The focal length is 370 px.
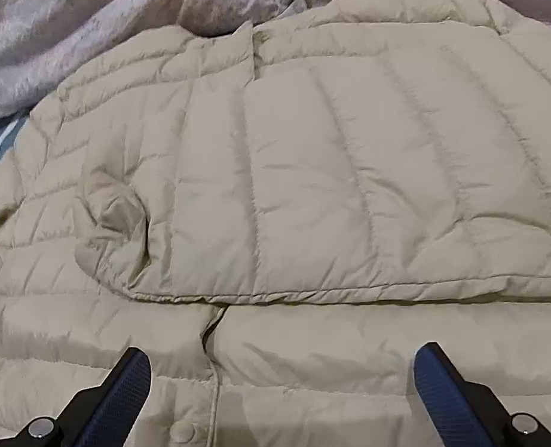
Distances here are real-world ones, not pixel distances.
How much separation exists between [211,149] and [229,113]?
31mm

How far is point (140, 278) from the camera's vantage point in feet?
0.548

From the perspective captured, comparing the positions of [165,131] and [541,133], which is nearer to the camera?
[541,133]

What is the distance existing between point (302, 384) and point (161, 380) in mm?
61

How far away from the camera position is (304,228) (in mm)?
156

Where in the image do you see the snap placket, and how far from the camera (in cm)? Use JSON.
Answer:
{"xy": [212, 399], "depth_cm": 13.1}

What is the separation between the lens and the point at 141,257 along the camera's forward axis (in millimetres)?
172

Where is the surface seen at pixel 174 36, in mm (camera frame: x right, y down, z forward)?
(-93, -174, 300)

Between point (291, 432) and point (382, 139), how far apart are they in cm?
13.7

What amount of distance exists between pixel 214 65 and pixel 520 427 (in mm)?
287

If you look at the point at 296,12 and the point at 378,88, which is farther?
the point at 296,12

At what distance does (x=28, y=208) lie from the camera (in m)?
0.251

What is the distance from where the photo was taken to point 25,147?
11.98 inches

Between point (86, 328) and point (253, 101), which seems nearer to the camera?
point (86, 328)

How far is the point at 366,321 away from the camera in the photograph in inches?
5.22

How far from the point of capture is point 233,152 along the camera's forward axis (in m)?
0.190

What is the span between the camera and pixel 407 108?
0.178 m

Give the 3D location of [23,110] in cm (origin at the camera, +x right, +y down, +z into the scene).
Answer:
(-38.1, -17.9, 44.4)

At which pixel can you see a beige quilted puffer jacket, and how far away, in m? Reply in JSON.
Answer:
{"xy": [343, 233], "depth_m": 0.151}
